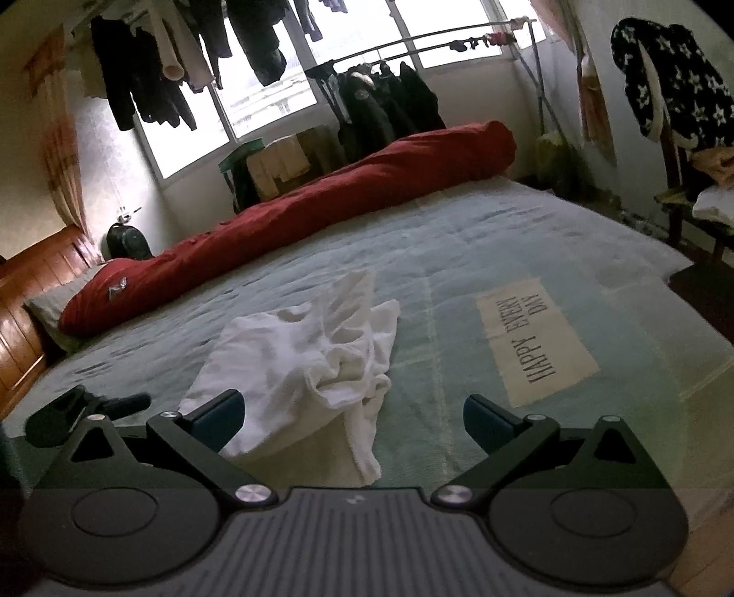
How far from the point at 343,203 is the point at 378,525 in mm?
873

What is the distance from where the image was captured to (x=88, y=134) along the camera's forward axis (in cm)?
159.6

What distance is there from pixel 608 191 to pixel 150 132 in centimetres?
336.4

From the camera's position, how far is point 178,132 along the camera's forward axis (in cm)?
221.3

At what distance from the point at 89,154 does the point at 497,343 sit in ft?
8.53

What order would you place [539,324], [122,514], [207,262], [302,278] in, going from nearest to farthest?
1. [122,514]
2. [539,324]
3. [302,278]
4. [207,262]

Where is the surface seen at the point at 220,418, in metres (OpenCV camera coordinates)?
(-0.047, 0.036, 0.110)

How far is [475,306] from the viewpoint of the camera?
0.34 meters

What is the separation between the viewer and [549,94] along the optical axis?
5.407 feet

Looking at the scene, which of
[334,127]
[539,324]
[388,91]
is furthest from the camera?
[334,127]

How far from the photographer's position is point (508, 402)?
22.4 centimetres

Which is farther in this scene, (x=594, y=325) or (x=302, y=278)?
(x=302, y=278)

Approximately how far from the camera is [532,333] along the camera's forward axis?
273 millimetres

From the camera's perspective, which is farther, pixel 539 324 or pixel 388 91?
pixel 388 91

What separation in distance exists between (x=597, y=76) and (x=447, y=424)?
1.85m

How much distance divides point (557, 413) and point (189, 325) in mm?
648

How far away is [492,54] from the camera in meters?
1.86

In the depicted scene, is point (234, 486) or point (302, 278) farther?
point (302, 278)

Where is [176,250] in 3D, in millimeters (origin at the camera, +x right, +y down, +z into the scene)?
(-716, -260, 1230)

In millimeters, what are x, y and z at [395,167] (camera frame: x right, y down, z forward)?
(110, -390, 844)

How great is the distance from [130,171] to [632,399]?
2.92 meters

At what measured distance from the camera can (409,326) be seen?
1.156 feet

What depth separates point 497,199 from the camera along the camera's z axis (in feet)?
2.04
